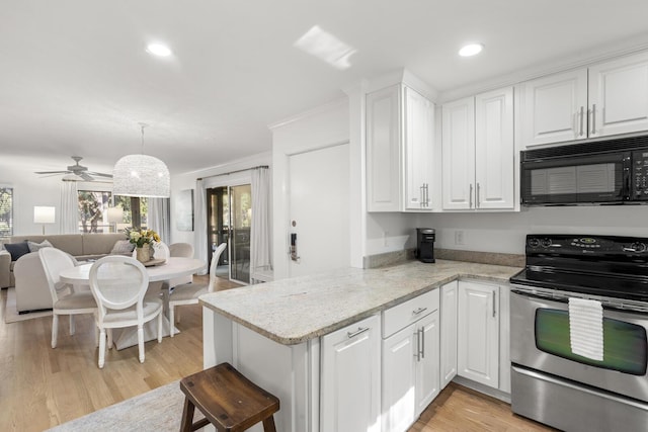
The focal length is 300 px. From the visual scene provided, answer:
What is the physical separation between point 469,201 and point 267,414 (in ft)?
7.06

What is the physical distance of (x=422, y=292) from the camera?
1851 millimetres

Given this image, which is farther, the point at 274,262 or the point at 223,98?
the point at 274,262

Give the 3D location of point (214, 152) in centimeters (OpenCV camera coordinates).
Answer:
(-181, -105, 490)

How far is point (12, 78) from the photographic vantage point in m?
2.22

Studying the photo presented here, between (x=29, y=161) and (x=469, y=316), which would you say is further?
(x=29, y=161)

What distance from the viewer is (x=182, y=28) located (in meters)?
1.66

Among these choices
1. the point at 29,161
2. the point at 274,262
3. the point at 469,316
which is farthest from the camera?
the point at 29,161

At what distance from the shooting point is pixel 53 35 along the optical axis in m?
1.70

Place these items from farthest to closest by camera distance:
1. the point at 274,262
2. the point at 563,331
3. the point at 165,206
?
the point at 165,206 → the point at 274,262 → the point at 563,331

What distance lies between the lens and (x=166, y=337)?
331cm

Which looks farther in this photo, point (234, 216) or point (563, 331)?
point (234, 216)

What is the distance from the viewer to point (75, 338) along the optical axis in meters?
3.27

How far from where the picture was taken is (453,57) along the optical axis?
202 cm

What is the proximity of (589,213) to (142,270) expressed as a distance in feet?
12.0

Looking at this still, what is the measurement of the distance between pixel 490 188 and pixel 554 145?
50 cm

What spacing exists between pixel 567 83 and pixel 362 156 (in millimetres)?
1481

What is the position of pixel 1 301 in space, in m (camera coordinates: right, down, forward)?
(-4.85, 1.30, 4.48)

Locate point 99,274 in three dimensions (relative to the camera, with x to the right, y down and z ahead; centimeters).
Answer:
(-195, 51, 259)

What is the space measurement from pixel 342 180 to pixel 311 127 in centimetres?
67

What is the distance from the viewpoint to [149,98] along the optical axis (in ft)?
8.68

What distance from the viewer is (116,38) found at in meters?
1.74

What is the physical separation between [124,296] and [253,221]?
2.54m
